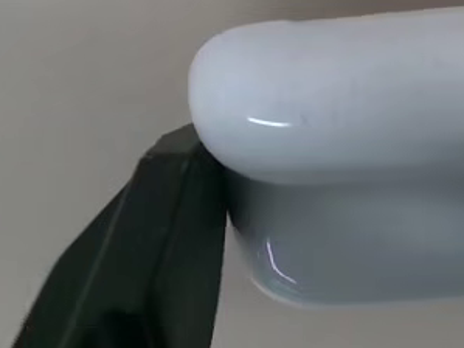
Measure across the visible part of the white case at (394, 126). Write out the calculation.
True size ≈ 4.2 cm
Endpoints: (385, 14), (410, 299)
Size in the image = √((410 − 385)² + (299 − 14)²) = 286 px
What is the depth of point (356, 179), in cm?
8.1
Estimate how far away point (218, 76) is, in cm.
7.8
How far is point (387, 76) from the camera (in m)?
0.08
